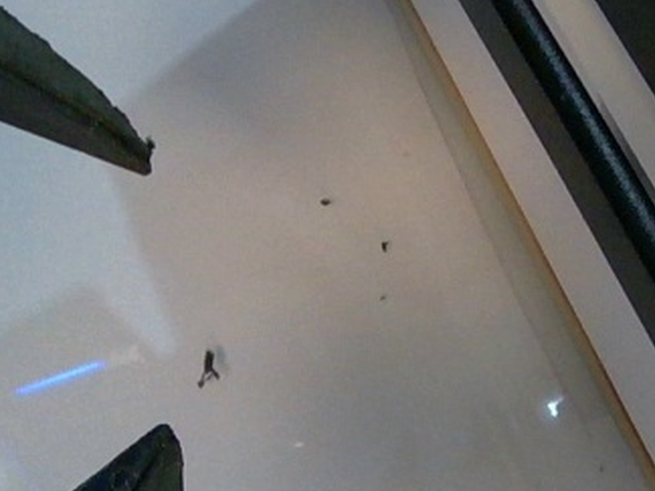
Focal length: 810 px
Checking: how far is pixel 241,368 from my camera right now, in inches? around 11.5 in
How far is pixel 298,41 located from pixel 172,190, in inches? around 3.1 in
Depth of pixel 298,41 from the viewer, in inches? around 13.1 in
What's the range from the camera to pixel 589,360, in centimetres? around 28.0 cm
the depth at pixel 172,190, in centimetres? around 31.4 cm
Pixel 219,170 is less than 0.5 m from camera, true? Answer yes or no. yes
